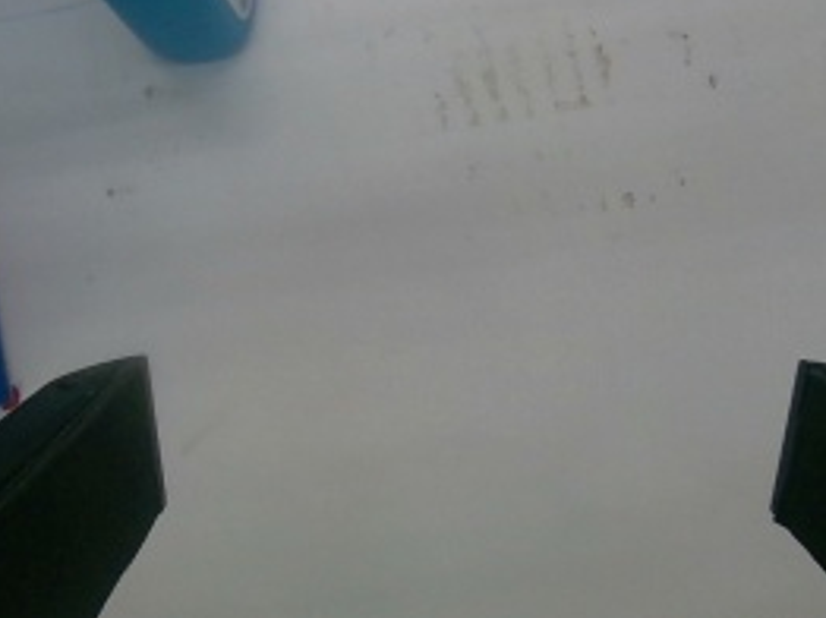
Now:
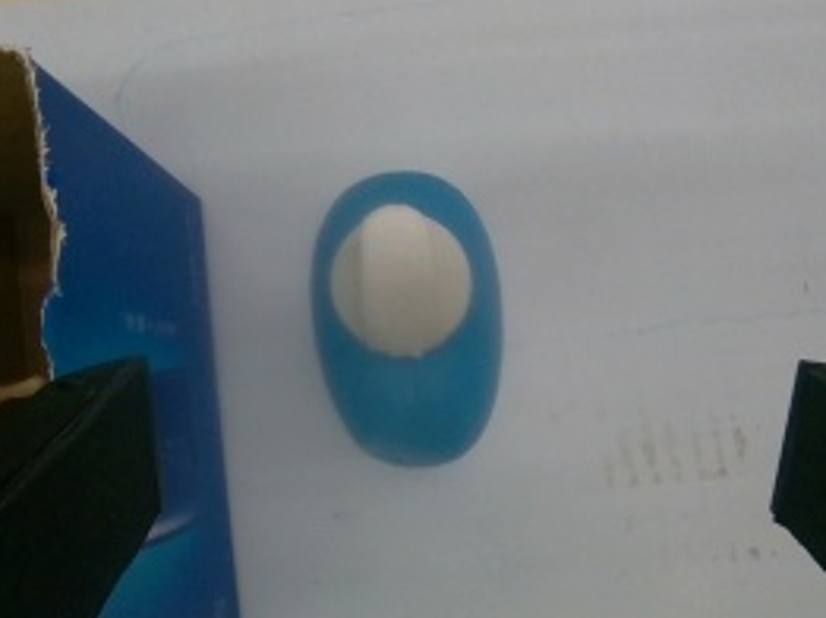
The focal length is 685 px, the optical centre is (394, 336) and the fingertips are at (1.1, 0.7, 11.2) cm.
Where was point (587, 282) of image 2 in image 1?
out of view
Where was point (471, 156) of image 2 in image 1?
out of view
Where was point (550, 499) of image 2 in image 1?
[373, 151]
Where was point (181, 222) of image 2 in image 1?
out of view
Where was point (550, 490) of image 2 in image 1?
[372, 139]
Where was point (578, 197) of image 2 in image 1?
out of view
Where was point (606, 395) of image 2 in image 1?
[435, 17]
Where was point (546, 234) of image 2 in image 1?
out of view
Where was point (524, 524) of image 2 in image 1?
[344, 185]
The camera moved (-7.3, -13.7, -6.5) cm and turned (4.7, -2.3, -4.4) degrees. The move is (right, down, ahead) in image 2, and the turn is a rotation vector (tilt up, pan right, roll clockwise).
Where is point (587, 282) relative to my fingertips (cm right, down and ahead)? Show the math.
Same point in image 1: out of view, so can't triangulate
Estimated depth ≈ 35.4 cm
Right of the camera = (x − centre x) × depth ÷ focal length = (587 − 394) × 35.4 ÷ 685 = 10.0 cm
Down from the camera = (y − centre y) × depth ÷ focal length = (282 − 336) × 35.4 ÷ 685 = -2.8 cm
Offset = (right, down, depth) − fingertips = (10.0, -2.8, 35.4) − (1.1, 0.7, 11.2) = (8.9, -3.5, 24.2) cm
Between the fingers? no
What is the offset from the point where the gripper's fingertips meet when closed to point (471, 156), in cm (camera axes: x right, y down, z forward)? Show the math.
Same point in image 1: out of view, so can't triangulate
Estimated depth ≈ 35.4 cm
Right of the camera = (x − centre x) × depth ÷ focal length = (471 − 394) × 35.4 ÷ 685 = 4.0 cm
Down from the camera = (y − centre y) × depth ÷ focal length = (156 − 336) × 35.4 ÷ 685 = -9.3 cm
Offset = (right, down, depth) − fingertips = (4.0, -9.3, 35.4) − (1.1, 0.7, 11.2) = (2.9, -10.0, 24.2) cm
Between the fingers? no
